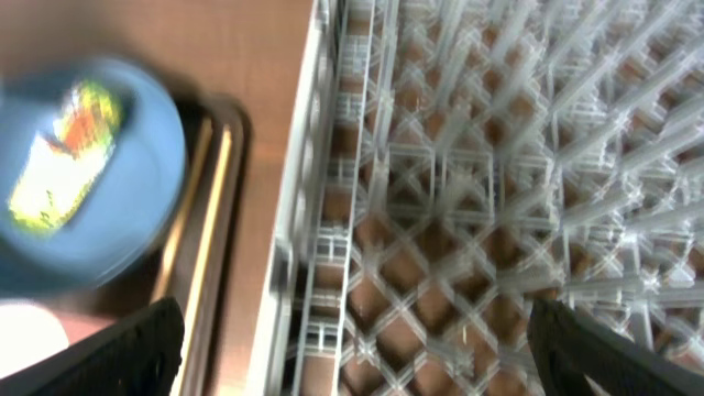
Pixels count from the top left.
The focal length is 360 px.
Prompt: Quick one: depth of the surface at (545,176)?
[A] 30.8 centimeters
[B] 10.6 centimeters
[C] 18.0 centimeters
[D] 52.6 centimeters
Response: A

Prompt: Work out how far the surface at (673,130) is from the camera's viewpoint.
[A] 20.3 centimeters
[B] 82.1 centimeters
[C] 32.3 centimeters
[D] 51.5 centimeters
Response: C

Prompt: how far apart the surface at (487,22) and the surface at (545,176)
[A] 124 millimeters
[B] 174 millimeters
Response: B

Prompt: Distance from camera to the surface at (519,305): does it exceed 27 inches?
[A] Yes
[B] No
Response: B

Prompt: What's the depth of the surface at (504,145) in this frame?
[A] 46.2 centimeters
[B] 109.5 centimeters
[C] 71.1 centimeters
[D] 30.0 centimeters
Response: D

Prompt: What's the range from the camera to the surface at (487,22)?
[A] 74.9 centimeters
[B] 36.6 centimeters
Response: B

